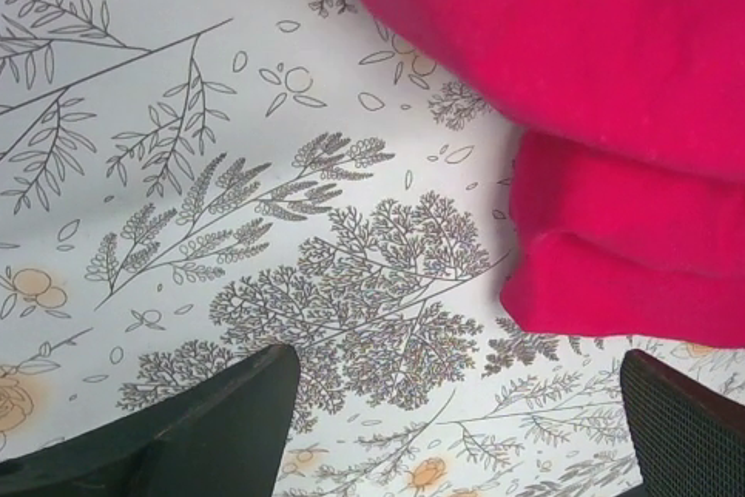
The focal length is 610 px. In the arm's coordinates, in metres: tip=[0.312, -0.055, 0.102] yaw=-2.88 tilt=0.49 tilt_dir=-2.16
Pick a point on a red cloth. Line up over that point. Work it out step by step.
Red cloth: at (734, 81)
Where the gripper would land: (364, 213)
Error right in the image ~ 0.107 m
Error up in the image ~ 0.051 m
Image right, in the arm's axes = (cos(yaw), sin(yaw)) = (cos(-2.88), sin(-2.88)) = (-0.966, -0.259)
Image up, in the arm's axes = (-sin(yaw), cos(yaw)) = (0.259, -0.966)
Move = error right * image right + error up * image up = 0.107 * (-0.966, -0.259) + 0.051 * (0.259, -0.966) = (-0.090, -0.077) m
New position = tip + move = (0.312, -0.055) + (-0.090, -0.077) = (0.222, -0.132) m
Length of the move = sqrt((-0.090)**2 + (-0.077)**2) = 0.118 m
Lined up before moving (within 0.02 m)? 0.118 >= 0.02, so no
